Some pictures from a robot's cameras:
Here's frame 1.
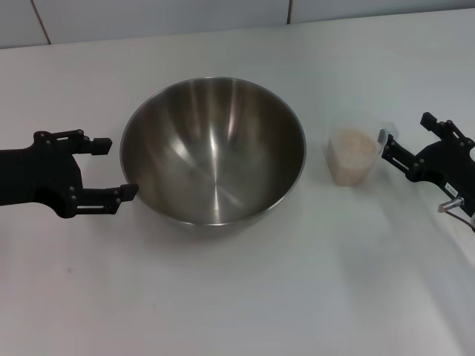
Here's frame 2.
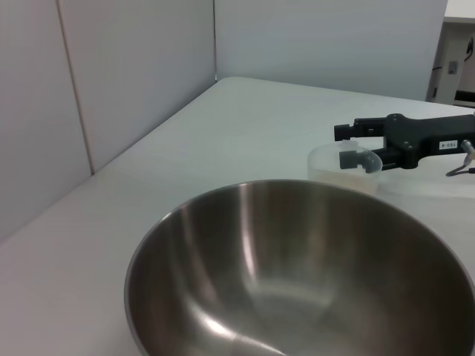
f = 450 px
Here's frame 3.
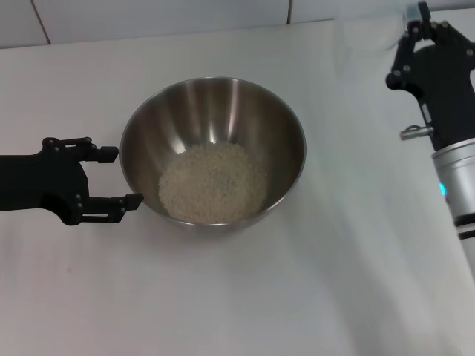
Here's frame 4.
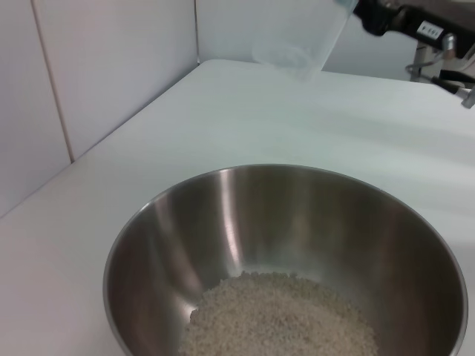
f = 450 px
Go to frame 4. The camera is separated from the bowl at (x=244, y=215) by 0.397 metres.
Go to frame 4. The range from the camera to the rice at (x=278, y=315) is 0.358 metres.
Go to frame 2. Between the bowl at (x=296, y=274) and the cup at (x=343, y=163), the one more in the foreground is the bowl.
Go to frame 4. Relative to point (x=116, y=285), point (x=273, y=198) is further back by 0.112 metres.
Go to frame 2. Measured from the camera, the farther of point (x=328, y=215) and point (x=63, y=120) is point (x=63, y=120).
